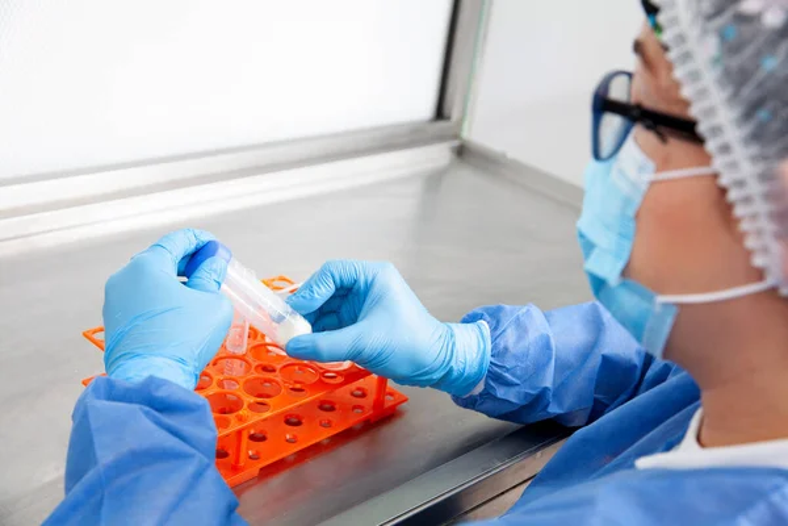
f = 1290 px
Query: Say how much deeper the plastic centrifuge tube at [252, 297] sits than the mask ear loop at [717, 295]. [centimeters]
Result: 24.7
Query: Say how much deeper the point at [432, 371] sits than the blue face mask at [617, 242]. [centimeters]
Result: 19.2
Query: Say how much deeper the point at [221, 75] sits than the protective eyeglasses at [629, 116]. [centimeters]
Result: 58.0
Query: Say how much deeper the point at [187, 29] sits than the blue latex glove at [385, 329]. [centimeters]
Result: 31.4
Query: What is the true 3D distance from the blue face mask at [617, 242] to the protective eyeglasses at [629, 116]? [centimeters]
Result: 9.0
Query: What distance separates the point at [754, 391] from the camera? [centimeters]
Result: 85.2
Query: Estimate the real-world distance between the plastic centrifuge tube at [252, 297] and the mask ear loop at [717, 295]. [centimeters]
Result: 41.0
